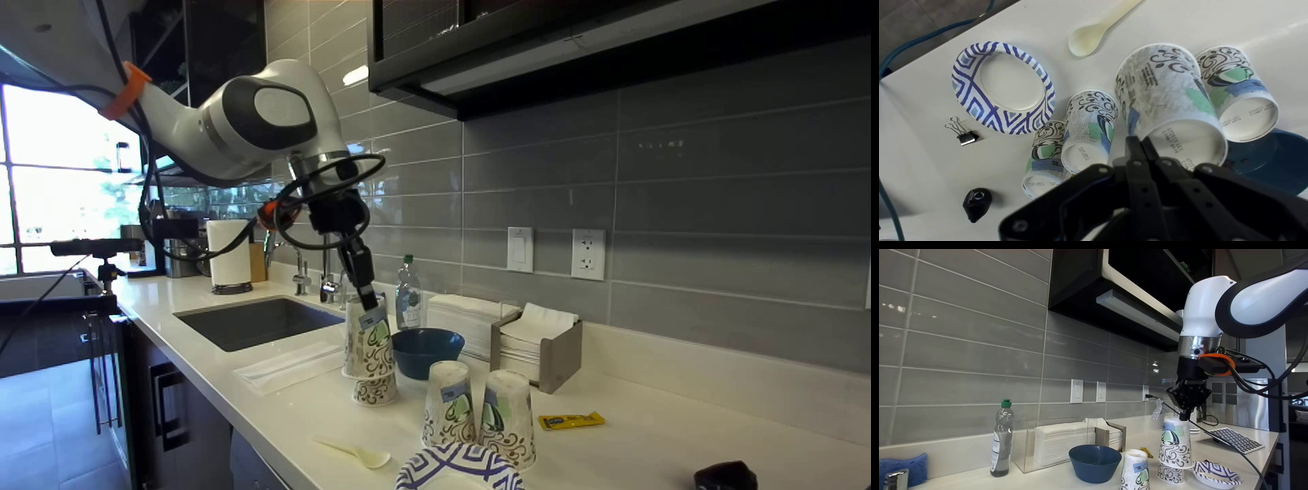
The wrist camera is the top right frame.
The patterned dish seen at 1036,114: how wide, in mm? Approximately 148 millimeters
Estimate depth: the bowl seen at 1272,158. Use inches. Approximately 16.8 inches
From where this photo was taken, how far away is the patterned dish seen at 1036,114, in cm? Approximately 39.6 centimeters
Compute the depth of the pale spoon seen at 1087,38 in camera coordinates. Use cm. Approximately 32.9 centimeters
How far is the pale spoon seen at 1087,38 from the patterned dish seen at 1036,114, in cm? Approximately 14.6 centimeters
